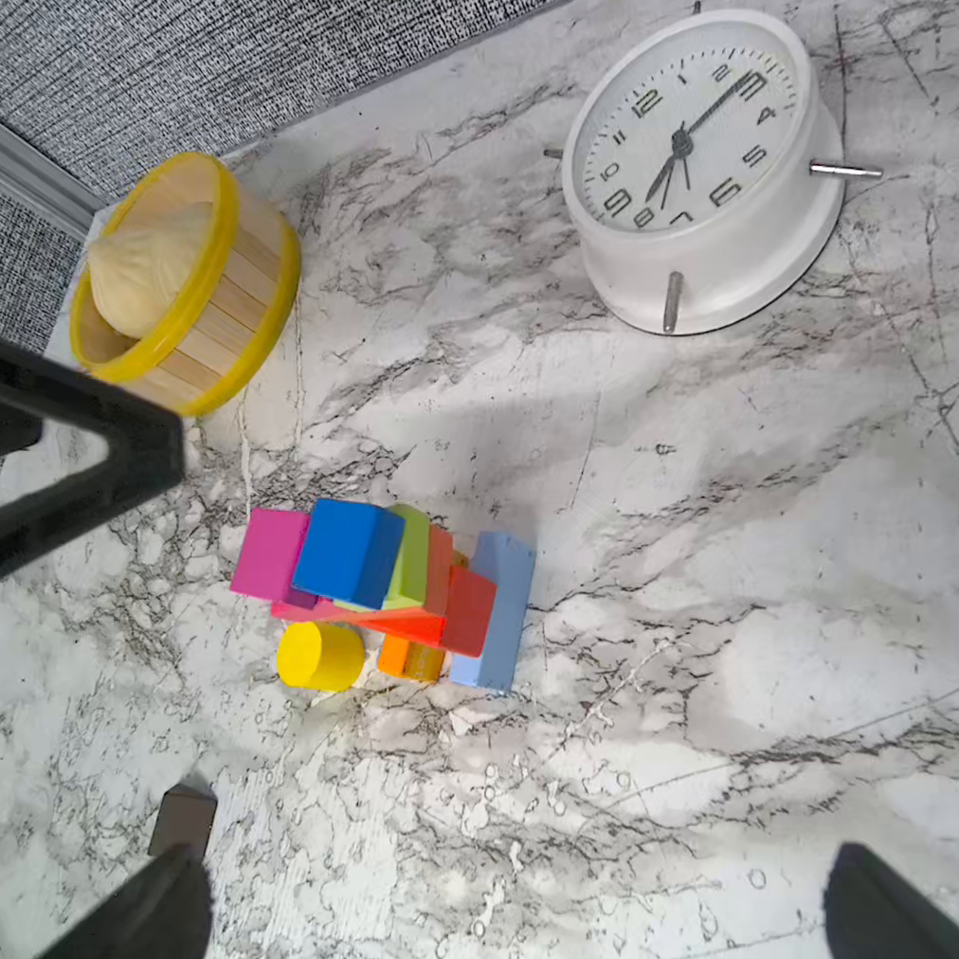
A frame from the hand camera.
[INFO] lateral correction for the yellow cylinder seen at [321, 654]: left
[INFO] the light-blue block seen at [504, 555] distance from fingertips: 17.6 centimetres
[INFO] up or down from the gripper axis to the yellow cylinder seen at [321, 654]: down
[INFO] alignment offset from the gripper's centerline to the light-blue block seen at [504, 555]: 0.4 centimetres left, 4.4 centimetres down
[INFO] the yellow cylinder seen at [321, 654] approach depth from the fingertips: 17.9 centimetres
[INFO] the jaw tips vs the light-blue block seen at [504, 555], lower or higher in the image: lower
